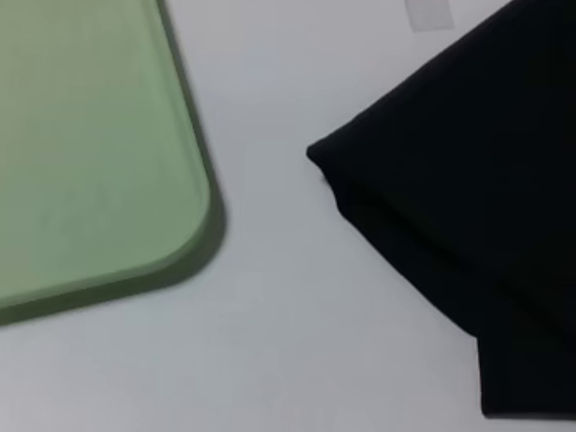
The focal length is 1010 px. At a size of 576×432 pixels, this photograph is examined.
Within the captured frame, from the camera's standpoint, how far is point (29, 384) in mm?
362

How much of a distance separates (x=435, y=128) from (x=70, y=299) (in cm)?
16.2

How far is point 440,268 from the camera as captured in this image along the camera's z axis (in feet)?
1.280

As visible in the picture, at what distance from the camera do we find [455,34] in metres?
0.458

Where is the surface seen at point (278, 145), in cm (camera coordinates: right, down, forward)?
(-0.4, -2.9, 42.4)

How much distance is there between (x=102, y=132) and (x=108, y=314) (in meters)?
0.085

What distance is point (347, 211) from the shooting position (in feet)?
1.326

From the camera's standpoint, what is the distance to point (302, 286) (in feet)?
1.268

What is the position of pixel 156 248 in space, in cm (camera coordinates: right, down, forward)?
(-5.1, 1.3, 38.9)

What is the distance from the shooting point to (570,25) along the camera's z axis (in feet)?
1.448

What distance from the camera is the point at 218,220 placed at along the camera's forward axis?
1.321ft

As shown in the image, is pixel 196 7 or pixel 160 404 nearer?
pixel 160 404

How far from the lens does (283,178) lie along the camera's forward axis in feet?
1.360

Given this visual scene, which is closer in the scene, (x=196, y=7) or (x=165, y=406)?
(x=165, y=406)

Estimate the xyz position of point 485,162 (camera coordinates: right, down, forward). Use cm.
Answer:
(7.8, -2.1, 40.8)

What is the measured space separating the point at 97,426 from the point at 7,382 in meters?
0.038

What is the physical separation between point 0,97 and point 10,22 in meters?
0.044

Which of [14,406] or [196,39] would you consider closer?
[14,406]

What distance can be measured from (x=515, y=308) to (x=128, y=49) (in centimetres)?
20.1

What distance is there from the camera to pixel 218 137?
1.399ft

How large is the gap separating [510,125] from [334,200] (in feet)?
0.255
